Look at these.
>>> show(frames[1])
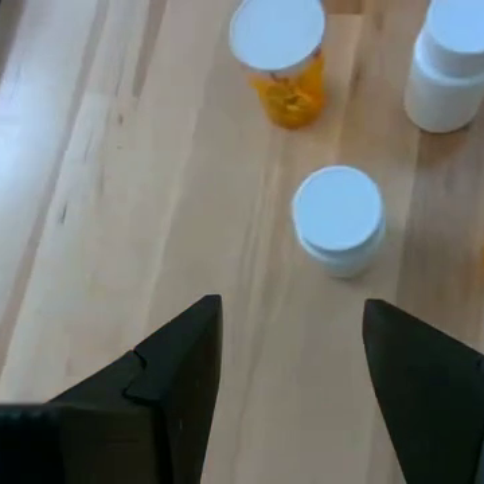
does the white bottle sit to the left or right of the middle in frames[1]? right
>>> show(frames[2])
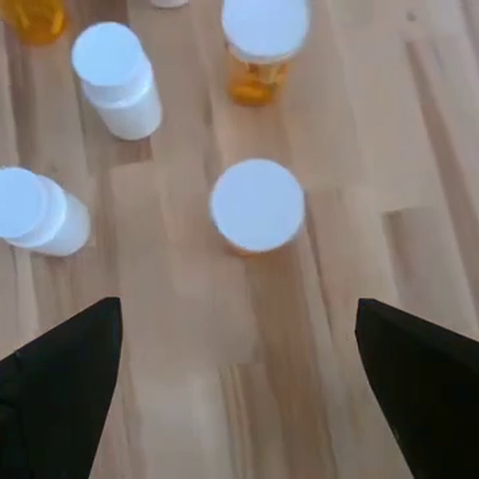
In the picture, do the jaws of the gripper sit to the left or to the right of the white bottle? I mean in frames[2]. right
